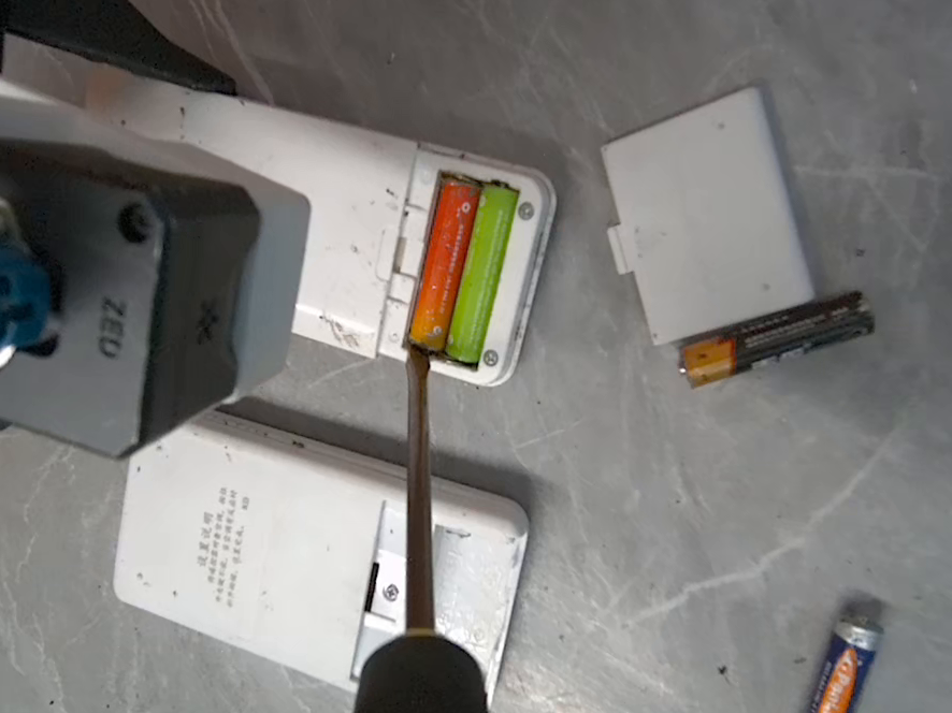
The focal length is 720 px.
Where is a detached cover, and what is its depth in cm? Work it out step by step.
Pixel: (709, 211)
Edges: (674, 116), (730, 325)
Size in pixels = √((730 - 674)² + (325 - 116)²) = 216 px
Actual size ≈ 5.0 cm
Depth = focal length × actual size / size in pixels = 720 × 5.0 / 216 = 16.7 cm
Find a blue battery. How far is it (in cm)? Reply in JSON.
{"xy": [833, 707], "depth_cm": 17.6}
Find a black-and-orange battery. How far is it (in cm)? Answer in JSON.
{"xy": [776, 339], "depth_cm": 17.3}
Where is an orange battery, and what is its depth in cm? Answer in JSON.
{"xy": [446, 261], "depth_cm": 18.5}
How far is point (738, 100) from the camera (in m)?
0.174
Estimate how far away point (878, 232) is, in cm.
17.3
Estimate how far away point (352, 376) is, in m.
0.215
